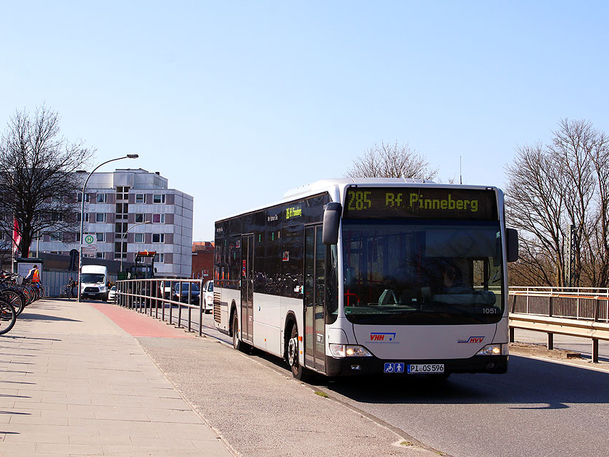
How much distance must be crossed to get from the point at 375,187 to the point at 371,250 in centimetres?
89

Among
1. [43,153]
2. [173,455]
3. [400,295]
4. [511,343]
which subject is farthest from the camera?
[43,153]

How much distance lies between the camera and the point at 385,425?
873 cm

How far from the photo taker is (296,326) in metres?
12.5

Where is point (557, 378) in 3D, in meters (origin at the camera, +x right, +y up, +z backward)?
(4.12, -2.44, -13.56)

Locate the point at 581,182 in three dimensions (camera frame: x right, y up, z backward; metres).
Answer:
(17.17, 2.85, -51.54)

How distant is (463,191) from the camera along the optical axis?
1117 centimetres

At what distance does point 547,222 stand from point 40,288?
31616 mm

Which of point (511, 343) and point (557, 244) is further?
point (557, 244)

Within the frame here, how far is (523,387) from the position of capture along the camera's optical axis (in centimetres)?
1228

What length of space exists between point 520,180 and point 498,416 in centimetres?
4504

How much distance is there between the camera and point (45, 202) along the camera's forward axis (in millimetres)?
52938

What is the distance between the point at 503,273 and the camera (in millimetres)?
10984

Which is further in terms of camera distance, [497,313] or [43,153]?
[43,153]

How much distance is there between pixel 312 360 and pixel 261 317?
11.8 ft

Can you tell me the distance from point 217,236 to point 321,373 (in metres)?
8.97

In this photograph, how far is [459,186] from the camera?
36.6ft

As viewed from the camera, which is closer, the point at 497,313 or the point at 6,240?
the point at 497,313

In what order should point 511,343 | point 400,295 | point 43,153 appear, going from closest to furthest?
1. point 400,295
2. point 511,343
3. point 43,153

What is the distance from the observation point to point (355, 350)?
10.5 m

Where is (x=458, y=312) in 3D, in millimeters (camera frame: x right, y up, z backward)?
(1995, -1085, -10769)

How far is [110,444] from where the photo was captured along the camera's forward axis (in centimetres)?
689

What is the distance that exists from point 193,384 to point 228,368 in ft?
7.54
